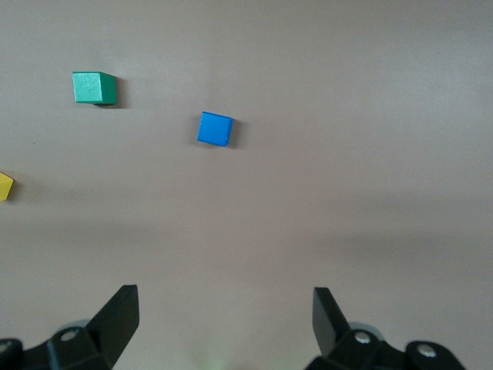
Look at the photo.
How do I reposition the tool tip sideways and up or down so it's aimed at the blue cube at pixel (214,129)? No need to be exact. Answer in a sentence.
You'd go 4 centimetres left and 12 centimetres up.
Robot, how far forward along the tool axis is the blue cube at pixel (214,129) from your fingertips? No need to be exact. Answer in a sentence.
I'd say 35 centimetres.
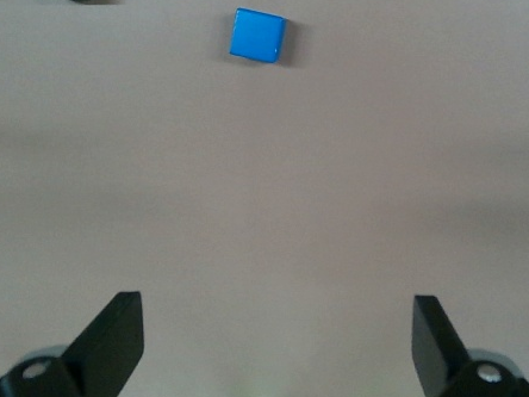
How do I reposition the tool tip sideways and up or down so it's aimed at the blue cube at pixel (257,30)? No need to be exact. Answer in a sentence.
You'd go 4 centimetres left and 14 centimetres up.
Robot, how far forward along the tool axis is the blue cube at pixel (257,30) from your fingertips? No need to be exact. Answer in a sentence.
I'd say 34 centimetres.
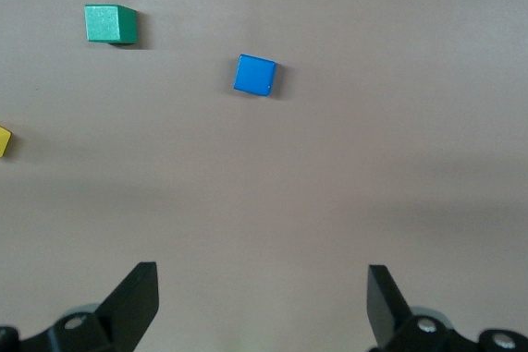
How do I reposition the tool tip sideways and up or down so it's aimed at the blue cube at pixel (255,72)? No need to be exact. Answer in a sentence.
You'd go 3 centimetres left and 12 centimetres up.
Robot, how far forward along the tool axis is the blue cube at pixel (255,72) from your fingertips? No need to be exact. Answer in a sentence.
I'd say 35 centimetres.
